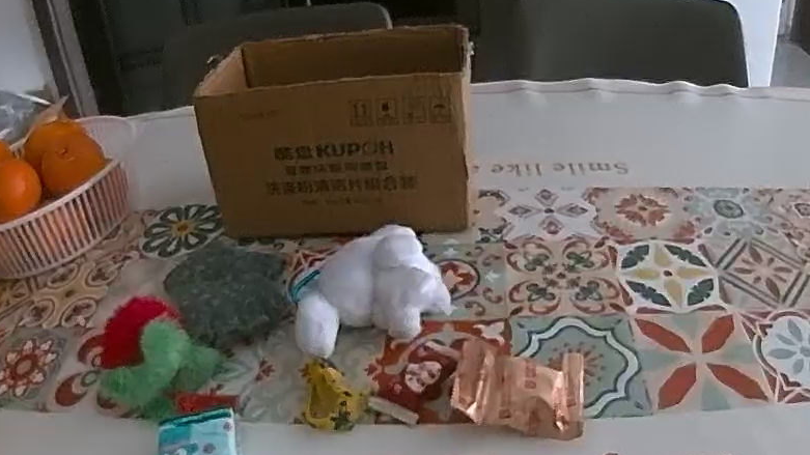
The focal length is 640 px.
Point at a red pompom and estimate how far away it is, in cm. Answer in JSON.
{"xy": [134, 315], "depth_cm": 42.0}
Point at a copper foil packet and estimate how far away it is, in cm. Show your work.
Position in the image: (497, 391)
Opposite edges: (453, 380), (583, 398)
Size in the image = sqrt((583 - 453)^2 + (398 - 380)^2) = 131 px
Physical size: about 8.5 cm
Distance = focal length * physical size / size in the image = 640 * 8.5 / 131 = 41.5 cm
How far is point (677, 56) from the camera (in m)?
0.870
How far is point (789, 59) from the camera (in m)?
3.095
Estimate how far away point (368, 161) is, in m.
0.530
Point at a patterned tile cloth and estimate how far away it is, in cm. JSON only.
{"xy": [693, 296], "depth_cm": 49.5}
